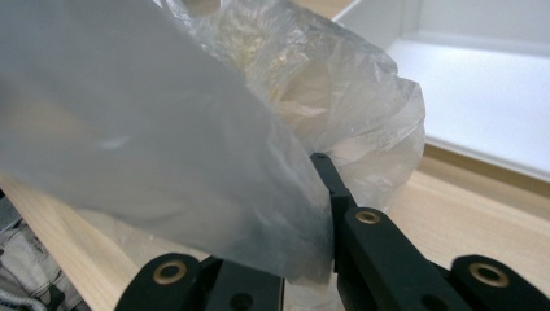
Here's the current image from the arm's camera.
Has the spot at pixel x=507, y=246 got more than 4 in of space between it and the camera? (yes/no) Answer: yes
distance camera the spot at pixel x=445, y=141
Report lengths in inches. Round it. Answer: The spot at pixel x=445, y=141 sits about 8 in away.
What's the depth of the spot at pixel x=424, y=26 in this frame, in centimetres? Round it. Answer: Close to 35 cm.
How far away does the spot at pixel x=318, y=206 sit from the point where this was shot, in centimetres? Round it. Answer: That's 8 cm.
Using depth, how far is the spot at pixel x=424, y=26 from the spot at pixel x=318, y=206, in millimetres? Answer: I'd say 361 mm.
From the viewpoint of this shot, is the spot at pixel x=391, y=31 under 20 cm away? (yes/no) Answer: no
